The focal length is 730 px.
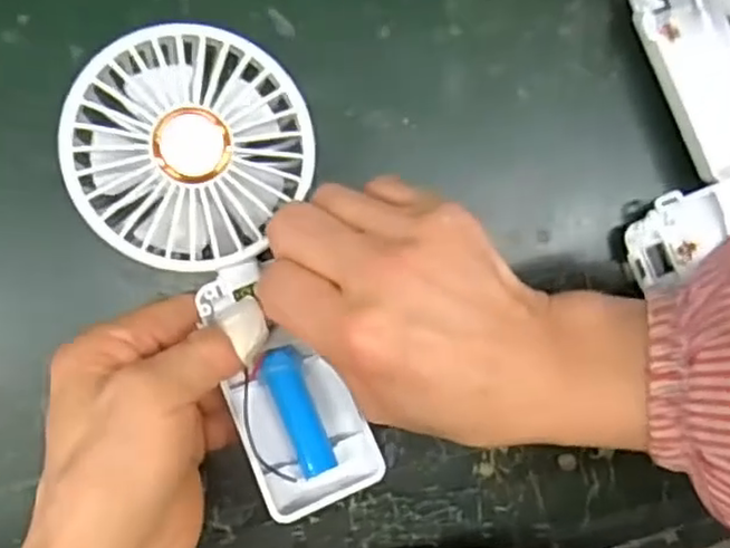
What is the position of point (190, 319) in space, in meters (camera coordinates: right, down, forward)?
(-0.066, 0.017, 0.273)

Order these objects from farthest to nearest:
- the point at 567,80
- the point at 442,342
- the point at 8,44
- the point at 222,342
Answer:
1. the point at 567,80
2. the point at 8,44
3. the point at 222,342
4. the point at 442,342

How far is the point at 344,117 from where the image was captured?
1.011ft

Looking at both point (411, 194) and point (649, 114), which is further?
point (649, 114)

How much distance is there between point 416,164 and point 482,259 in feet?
0.284

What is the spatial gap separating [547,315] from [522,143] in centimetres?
10.6

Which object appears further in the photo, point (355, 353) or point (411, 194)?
point (411, 194)

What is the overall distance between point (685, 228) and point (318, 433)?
18.2 cm

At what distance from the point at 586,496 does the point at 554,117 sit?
16.8 cm

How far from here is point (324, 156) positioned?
12.03 inches

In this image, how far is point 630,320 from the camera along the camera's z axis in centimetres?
23.7

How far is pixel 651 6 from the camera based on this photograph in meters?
0.313

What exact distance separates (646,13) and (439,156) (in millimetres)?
107

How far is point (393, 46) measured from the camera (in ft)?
1.020

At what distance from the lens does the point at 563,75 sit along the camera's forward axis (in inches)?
12.68

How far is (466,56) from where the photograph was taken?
31.6cm

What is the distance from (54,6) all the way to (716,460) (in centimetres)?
29.0

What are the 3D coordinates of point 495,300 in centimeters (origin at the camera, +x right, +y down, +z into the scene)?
(4.1, 0.9, 23.2)

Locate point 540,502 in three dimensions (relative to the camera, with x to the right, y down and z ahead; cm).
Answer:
(7.7, 10.1, 32.0)

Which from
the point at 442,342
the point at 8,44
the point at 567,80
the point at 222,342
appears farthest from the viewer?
the point at 567,80

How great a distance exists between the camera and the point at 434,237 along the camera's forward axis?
232 millimetres

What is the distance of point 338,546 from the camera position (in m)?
0.308
